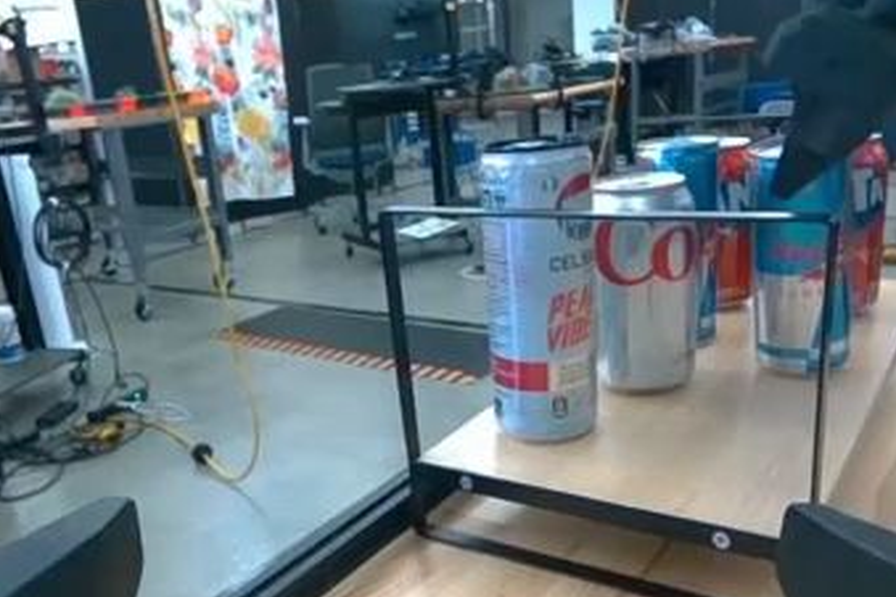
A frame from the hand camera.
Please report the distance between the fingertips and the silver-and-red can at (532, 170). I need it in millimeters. The silver-and-red can at (532, 170) is 354mm away.
